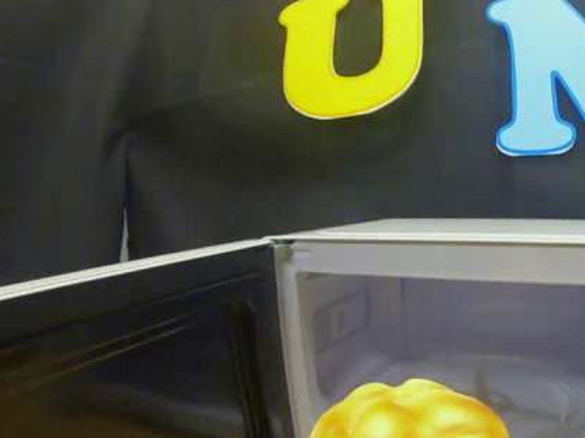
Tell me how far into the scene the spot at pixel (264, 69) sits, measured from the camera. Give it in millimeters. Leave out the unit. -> 813
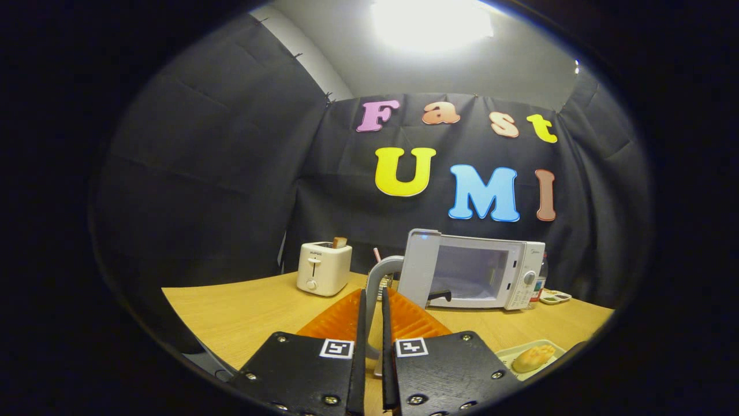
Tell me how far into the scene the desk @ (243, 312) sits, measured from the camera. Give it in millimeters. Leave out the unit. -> 238
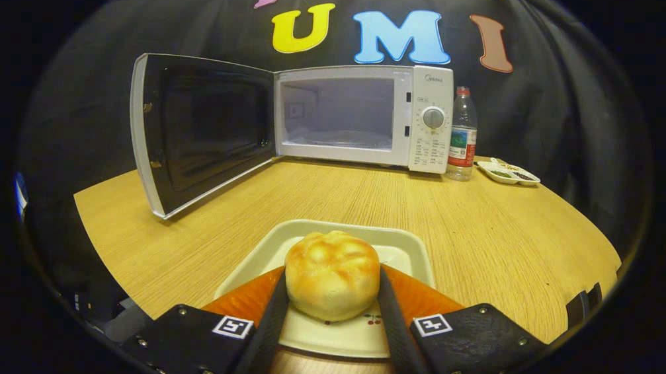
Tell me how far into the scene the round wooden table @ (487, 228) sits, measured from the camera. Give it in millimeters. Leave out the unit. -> 220
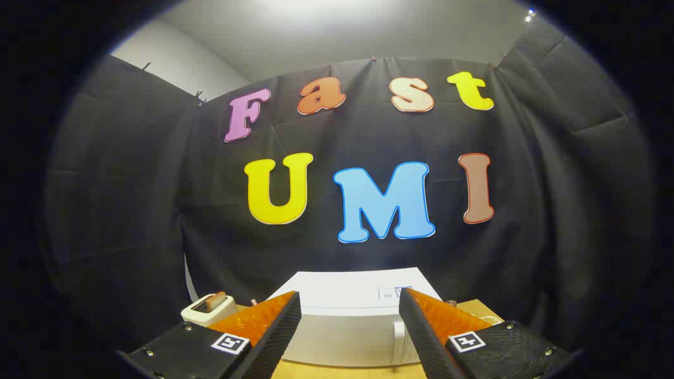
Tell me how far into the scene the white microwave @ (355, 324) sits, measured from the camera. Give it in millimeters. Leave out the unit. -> 332
